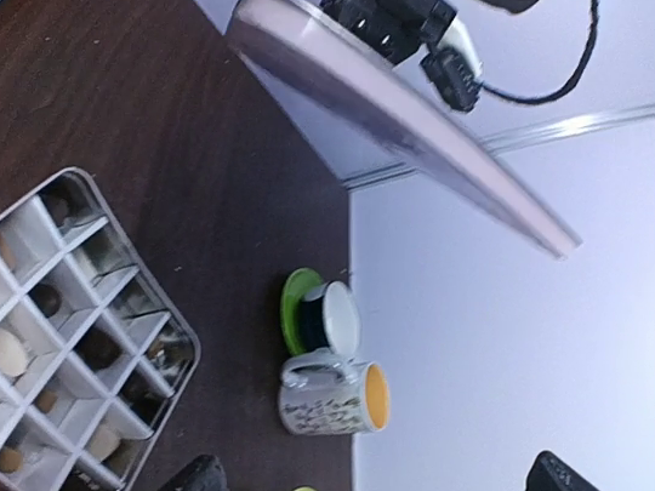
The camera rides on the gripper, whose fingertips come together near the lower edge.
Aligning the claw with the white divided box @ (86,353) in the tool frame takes 195 millimetres left and 64 millimetres down.
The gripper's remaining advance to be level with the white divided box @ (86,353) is 123 millimetres.
